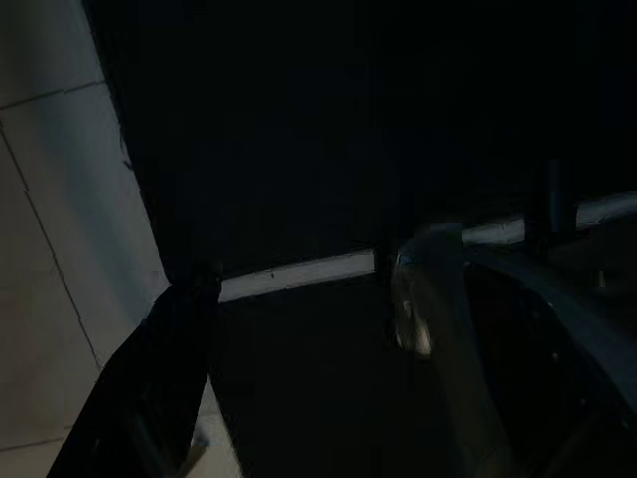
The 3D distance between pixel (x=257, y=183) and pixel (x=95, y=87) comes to 10.5 inches.
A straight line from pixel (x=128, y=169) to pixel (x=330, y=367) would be 16.1 inches long.
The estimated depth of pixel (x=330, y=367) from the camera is 23.6 inches.
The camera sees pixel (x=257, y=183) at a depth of 21.5 inches.
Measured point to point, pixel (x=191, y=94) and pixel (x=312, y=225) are 9.2 inches apart.
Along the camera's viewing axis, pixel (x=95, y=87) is 22.1 inches out.
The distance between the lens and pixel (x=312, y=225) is 21.7 inches.
